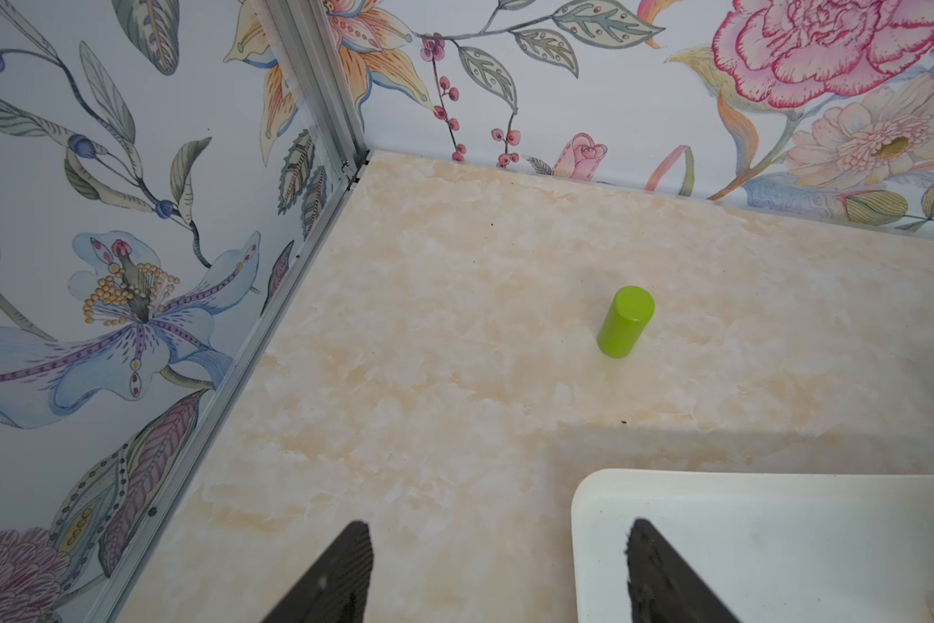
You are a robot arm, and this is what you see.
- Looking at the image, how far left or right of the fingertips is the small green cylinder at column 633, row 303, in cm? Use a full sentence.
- Compared with the fingertips, the small green cylinder at column 633, row 303 sits off to the side by 9.5 centimeters to the right.
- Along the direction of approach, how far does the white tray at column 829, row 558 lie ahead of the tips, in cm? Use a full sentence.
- Along the gripper's pointing direction, the white tray at column 829, row 558 lies ahead of the fingertips by 9.5 centimeters.
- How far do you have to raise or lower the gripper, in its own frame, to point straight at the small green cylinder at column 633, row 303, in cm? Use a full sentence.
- For the arm to point straight at the small green cylinder at column 633, row 303, its up/down shift in the tool frame is 2.2 centimeters down.
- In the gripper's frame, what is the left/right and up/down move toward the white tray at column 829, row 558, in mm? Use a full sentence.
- To line the gripper up with the white tray at column 829, row 558 in its own frame, it should move 214 millimeters to the right and 151 millimeters down.
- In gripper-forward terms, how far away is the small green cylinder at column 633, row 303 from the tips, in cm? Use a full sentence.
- The remaining forward travel before the fingers are even with the small green cylinder at column 633, row 303 is 19.1 centimeters.
